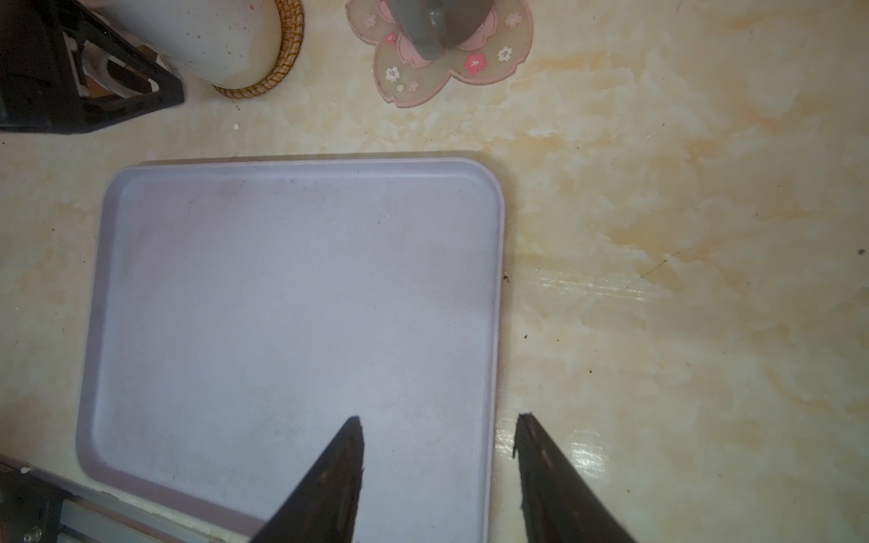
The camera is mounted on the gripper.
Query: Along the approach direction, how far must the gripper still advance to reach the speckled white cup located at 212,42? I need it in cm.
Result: Close to 19.4 centimetres.
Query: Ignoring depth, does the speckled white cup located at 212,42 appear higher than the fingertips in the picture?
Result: Yes.
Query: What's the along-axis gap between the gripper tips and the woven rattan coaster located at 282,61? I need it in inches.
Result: 9.5 inches along the approach axis.
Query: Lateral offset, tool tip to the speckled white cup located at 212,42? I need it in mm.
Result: Approximately 156 millimetres left.
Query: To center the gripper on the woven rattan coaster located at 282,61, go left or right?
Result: Left!
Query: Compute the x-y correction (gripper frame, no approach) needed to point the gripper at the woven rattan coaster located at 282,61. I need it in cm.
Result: You'd move 13.0 centimetres left and 11.2 centimetres up.
